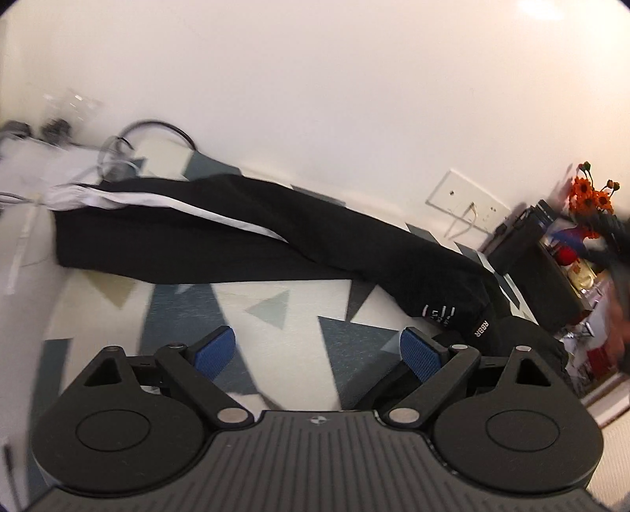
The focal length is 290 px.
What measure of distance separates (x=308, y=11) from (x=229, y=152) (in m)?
0.26

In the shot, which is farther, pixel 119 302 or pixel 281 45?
pixel 281 45

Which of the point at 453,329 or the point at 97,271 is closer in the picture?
the point at 97,271

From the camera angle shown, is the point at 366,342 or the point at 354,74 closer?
the point at 366,342

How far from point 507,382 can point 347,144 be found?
48.9 cm

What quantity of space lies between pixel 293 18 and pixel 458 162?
1.457 ft

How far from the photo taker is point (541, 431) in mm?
43

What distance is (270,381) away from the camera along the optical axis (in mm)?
240

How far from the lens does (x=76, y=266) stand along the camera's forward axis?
0.678ft

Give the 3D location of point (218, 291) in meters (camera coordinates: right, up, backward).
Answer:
(-0.099, -0.032, -0.286)

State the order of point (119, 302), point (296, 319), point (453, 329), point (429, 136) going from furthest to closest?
point (429, 136) > point (453, 329) > point (296, 319) > point (119, 302)

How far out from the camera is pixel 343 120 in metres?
0.46

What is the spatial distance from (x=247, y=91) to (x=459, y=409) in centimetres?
46.1

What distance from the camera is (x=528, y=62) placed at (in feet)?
1.27

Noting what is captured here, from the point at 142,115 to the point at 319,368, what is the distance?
43.6cm

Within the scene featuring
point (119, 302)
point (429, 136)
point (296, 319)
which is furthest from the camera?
point (429, 136)

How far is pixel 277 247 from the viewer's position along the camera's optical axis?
1.117ft

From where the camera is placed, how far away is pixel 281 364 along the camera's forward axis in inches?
10.17

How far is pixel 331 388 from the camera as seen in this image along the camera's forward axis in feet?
0.86

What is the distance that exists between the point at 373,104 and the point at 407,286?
30.7 cm

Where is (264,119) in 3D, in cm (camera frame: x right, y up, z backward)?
(-8.4, 22.3, -42.6)

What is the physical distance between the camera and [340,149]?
496 mm

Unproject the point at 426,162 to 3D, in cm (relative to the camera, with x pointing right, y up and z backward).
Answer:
(22.3, 19.9, -55.2)
